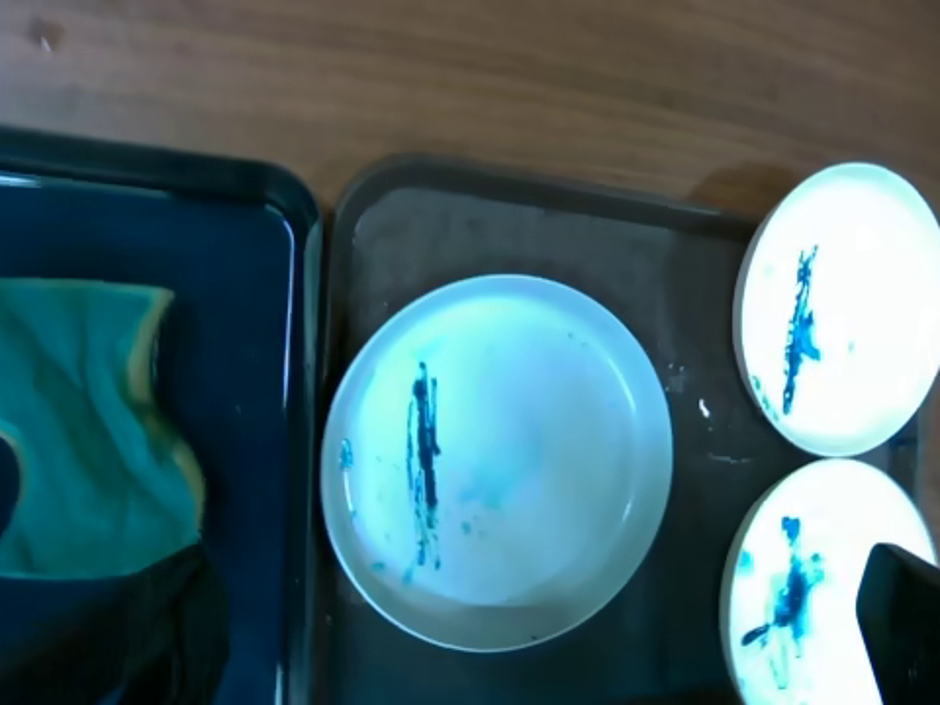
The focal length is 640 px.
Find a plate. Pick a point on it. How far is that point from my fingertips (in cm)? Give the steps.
Where the fingertips would meet: at (537, 579), depth: about 9.5 cm
Plate: at (496, 453), depth: about 33.4 cm
Ahead = object depth - fingertip depth = 33.4 - 9.5 = 23.9 cm
Right of the fingertips: about -2.4 cm
Down from the fingertips: about 1.8 cm
Straight-line distance = sqrt(ahead^2 + right^2 + down^2) = sqrt(23.9^2 + (-2.4)^2 + 1.8^2) = 24.1 cm
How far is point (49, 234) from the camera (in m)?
0.26
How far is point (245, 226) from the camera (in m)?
0.29
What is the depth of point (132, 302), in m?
0.24
